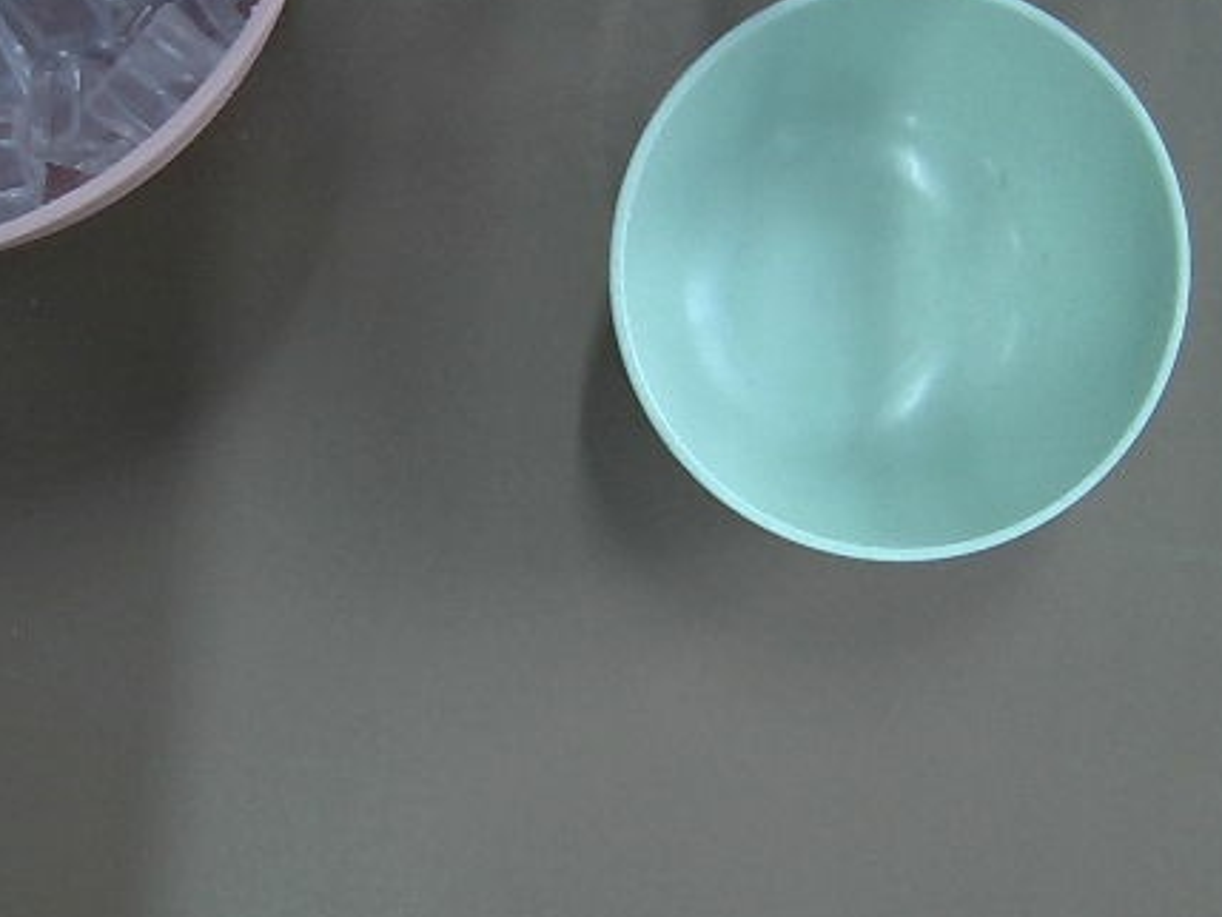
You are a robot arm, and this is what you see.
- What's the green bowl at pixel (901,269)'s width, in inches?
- approximately 5.4 in
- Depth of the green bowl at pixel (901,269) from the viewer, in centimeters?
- approximately 35.4 cm
